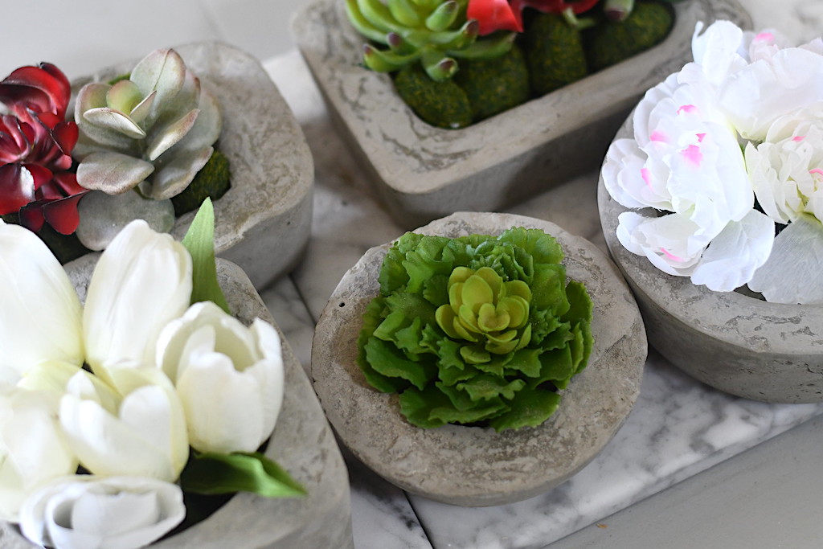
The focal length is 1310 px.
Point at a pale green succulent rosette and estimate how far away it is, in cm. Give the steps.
Pixel: (477, 329)
Edges: (358, 340), (590, 320)
Apparent size = sqrt((590 - 358)^2 + (340 - 320)^2) = 233 px
True size ≈ 10.1 cm
Depth = focal length * true size / apparent size = 1310 * 10.1 / 233 = 56.8 cm
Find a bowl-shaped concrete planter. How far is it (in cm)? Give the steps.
Pixel: (480, 447)
Edges: (327, 410), (643, 363)
Apparent size = sqrt((643 - 327)^2 + (410 - 363)^2) = 319 px
True size ≈ 13.8 cm
Depth = focal length * true size / apparent size = 1310 * 13.8 / 319 = 56.7 cm
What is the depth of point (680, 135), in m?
0.58
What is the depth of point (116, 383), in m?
0.48
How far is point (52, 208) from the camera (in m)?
0.59
